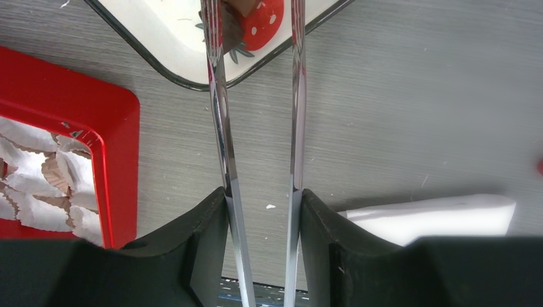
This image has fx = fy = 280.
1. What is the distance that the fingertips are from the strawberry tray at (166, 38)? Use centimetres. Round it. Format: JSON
{"result_cm": 12}
